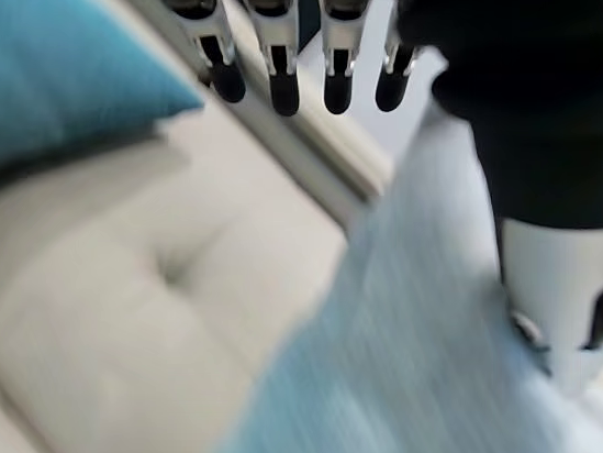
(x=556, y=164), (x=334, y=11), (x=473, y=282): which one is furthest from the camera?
(x=334, y=11)

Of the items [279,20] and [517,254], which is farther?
[279,20]

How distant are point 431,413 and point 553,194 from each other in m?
0.078

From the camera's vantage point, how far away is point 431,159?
112mm

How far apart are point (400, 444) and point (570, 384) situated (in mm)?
53

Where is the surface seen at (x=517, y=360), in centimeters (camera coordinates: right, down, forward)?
(6.4, 3.9, 9.7)

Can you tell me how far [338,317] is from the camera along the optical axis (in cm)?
12.3

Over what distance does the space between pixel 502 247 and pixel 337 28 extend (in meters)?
0.121

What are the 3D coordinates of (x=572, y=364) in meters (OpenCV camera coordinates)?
(0.068, 0.035, 0.082)

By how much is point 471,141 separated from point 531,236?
2.3cm

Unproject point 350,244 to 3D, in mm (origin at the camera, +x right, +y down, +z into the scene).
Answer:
(19, 7, 130)

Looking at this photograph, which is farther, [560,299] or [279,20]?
[279,20]

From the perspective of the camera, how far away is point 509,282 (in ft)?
0.268

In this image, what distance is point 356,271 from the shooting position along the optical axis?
12.5 centimetres

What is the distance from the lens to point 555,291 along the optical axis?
7.3 centimetres

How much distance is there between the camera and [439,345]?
108 millimetres

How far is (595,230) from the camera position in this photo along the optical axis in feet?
0.200

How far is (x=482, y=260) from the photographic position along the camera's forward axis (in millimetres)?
98

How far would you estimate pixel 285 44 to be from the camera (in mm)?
162

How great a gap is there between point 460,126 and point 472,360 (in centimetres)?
7.4

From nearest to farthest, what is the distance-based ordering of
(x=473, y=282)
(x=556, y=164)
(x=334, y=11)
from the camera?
1. (x=556, y=164)
2. (x=473, y=282)
3. (x=334, y=11)
